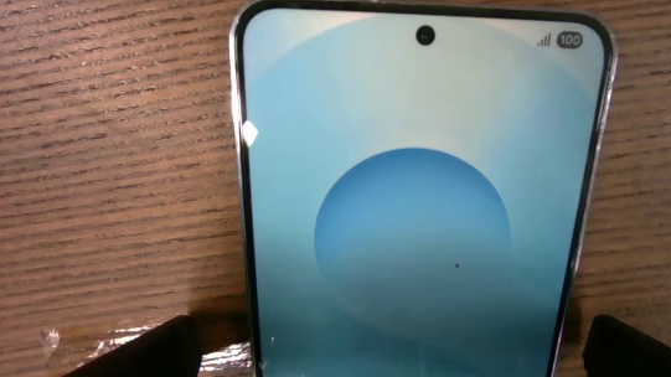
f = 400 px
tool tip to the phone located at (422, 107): 0.054 m
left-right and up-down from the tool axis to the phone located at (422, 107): right: 0.006 m and up: 0.053 m
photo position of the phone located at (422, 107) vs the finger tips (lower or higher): higher
